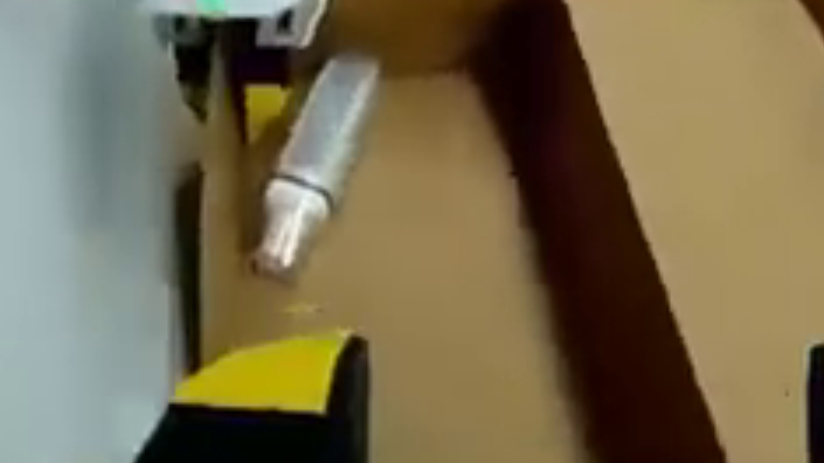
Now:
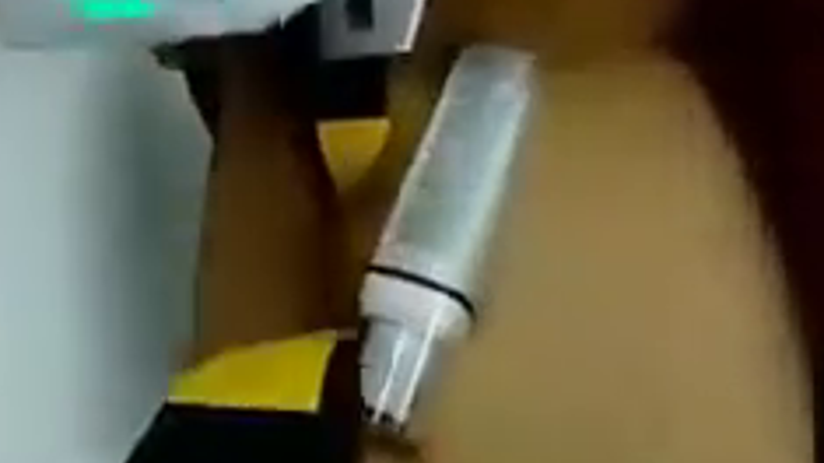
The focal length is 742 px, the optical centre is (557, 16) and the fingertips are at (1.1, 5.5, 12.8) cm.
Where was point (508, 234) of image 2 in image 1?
[355, 171]
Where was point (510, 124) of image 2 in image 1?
[363, 104]
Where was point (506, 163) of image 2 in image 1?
[360, 126]
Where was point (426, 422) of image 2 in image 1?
[297, 276]
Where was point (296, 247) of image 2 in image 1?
[231, 157]
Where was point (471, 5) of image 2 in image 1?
[345, 23]
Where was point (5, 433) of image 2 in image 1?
out of view
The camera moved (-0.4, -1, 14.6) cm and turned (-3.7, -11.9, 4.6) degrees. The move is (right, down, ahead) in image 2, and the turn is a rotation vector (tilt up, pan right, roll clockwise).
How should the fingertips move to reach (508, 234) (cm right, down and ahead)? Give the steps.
Same point in image 1: (355, 171)
Lens distortion: small
Corrected for the turn = (355, 171) rotated by (3.7, 11.9, -4.6) degrees = (526, 126)
Disparity in y = 126 - 234 = -108 px
Pixels from centre = 126 - 16 = 110 px
Depth = (focal length * move down - pixels from centre * move ahead) / disparity = (742 * (-1) - 110 * 14.6) / (-108) = (-742 - 1606) / (-108) = -2348 / (-108) = 21.7 cm
Right of the camera ≈ -1.5 cm
Down from the camera ≈ 6.6 cm
From the fingertips = (right, down, depth) - fingertips = (-1.5, 6.6, 21.7) - (1.1, 5.5, 12.8) = (-2.6, 1.1, 8.9) cm
Would the fingertips close on that exact spot? no
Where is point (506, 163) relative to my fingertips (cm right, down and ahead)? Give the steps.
Same point in image 1: (360, 126)
Lens distortion: small
Corrected for the turn = (360, 126) rotated by (3.7, 11.9, -4.6) degrees = (526, 83)
Disparity in y = 83 - 163 = -80 px
Pixels from centre = 83 - 16 = 67 px
Depth = (focal length * move down - pixels from centre * move ahead) / disparity = (742 * (-1) - 67 * 14.6) / (-80) = (-742 - 978.2) / (-80) = -1720.2 / (-80) = 21.5 cm
Right of the camera = (x - centre x) * depth / focal length = (506 - 557) * 21.5 / 742 = -1.5 cm
Down from the camera = (y - centre y) * depth / focal length = (163 - 16) * 21.5 / 742 = 4.3 cm
From the fingertips = (right, down, depth) - fingertips = (-1.5, 4.3, 21.5) - (1.1, 5.5, 12.8) = (-2.6, -1.2, 8.7) cm
Would the fingertips close on that exact spot? no
